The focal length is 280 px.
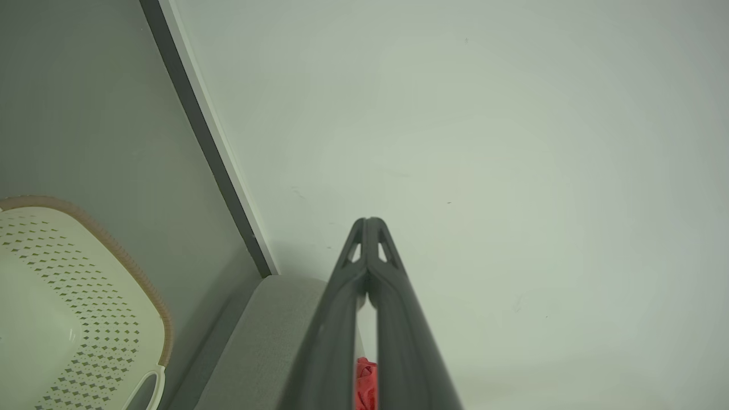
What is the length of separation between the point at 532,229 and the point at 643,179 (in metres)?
0.24

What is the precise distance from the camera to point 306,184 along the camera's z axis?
0.68m

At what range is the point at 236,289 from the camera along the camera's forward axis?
78.4 cm

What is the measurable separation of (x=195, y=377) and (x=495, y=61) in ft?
2.91

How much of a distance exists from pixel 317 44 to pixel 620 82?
57.8 cm

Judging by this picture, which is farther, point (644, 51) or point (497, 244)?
point (497, 244)

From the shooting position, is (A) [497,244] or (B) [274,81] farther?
(A) [497,244]

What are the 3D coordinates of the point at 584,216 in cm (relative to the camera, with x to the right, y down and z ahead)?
(51.2, -0.1, 63.2)

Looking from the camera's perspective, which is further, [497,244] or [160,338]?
[497,244]

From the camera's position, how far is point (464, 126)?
0.57m

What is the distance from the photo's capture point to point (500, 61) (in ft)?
1.65

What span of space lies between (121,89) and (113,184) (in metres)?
0.18

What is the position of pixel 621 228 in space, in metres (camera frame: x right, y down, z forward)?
(0.606, 0.027, 0.633)

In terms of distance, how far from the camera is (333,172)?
2.148 ft

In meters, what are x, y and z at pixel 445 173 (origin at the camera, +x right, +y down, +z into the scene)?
(0.183, -0.100, 0.635)

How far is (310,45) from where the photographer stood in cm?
51.4

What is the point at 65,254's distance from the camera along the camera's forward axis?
0.30 metres

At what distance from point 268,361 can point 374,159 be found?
1.620 ft

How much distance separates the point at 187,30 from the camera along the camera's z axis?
1.675ft

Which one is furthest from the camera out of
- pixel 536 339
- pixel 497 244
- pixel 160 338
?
pixel 536 339

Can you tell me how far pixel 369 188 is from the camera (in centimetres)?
67.1

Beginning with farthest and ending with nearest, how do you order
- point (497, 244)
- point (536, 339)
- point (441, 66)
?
point (536, 339)
point (497, 244)
point (441, 66)

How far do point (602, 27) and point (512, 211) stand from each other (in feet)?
1.27
